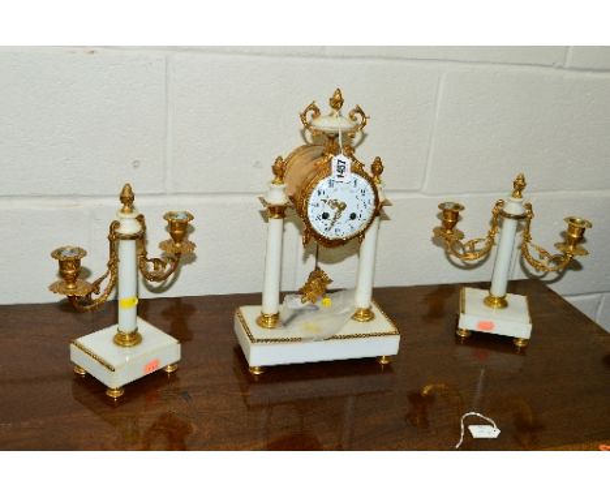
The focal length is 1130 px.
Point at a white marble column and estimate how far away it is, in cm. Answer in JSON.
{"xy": [274, 249], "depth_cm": 142.1}
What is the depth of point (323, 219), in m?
1.41
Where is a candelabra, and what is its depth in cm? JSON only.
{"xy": [120, 273], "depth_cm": 137.1}
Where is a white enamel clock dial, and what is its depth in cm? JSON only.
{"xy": [342, 207], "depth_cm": 140.6}
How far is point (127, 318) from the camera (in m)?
1.38
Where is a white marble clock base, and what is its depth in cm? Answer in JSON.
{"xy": [317, 350], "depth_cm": 142.7}
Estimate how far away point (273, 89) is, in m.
1.56
